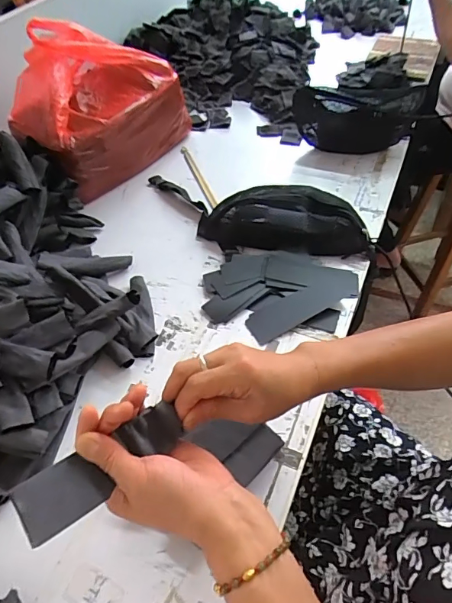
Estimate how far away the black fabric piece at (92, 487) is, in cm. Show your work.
Opposite edges: (20, 522), (179, 417)
Real span ≈ 14.6 cm
Span in pixels = √((179 - 20)² + (522 - 417)²) = 191 px
Focal length ≈ 430 px
Distance from the camera = focal length × real span / span in pixels = 430 × 14.6 / 191 = 32.9 cm
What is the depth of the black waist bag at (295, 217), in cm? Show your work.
Opposite edges: (198, 223), (368, 233)
Real span ≈ 30.6 cm
Span in pixels = √((368 - 198)² + (233 - 223)²) = 170 px
Distance from the camera = focal length × real span / span in pixels = 430 × 30.6 / 170 = 77.4 cm
